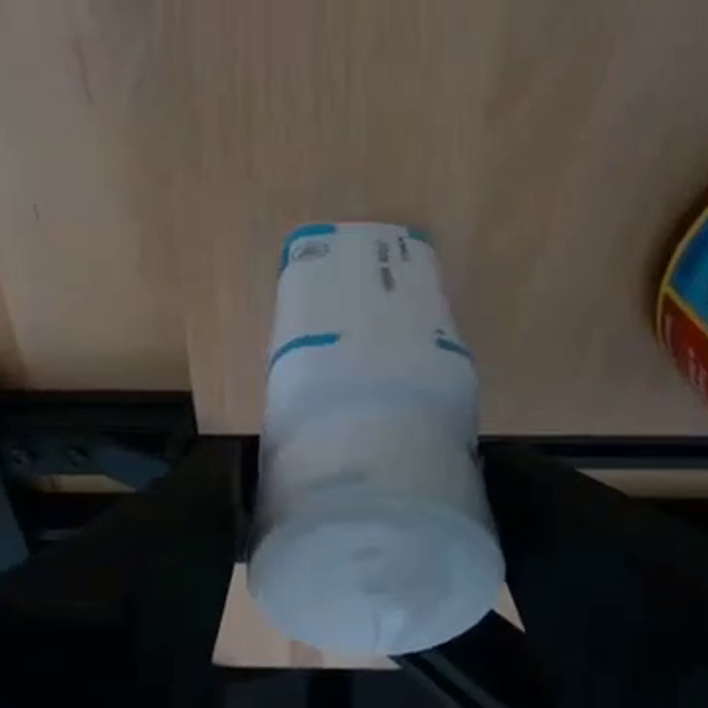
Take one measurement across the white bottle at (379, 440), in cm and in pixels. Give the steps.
True size ≈ 3.5 cm
Endpoints: (260, 440), (476, 440)
Size in pixels = 476 - 260 = 216 px
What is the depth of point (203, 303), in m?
0.16
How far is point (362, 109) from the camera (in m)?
0.14
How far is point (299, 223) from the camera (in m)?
0.15
